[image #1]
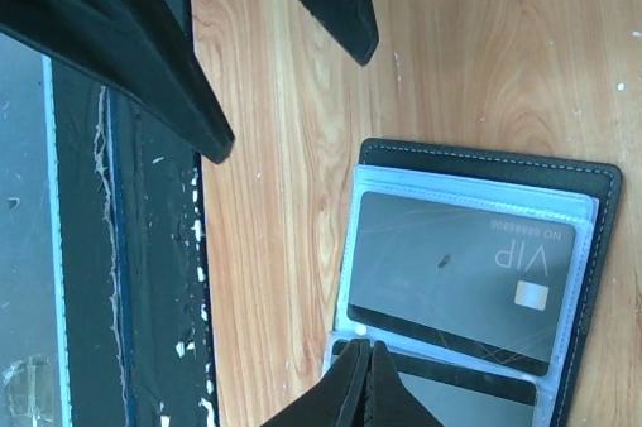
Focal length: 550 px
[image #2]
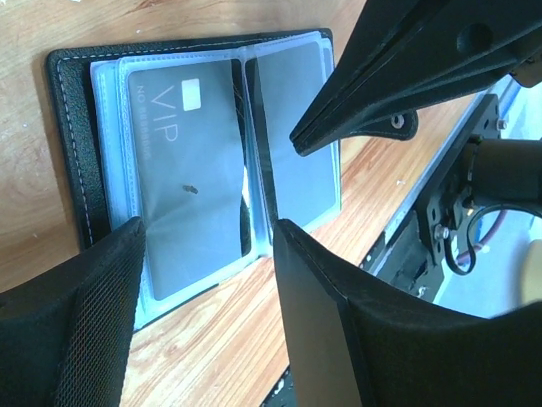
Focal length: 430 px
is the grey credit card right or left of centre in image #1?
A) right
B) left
A)

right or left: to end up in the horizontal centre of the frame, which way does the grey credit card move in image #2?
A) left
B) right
B)

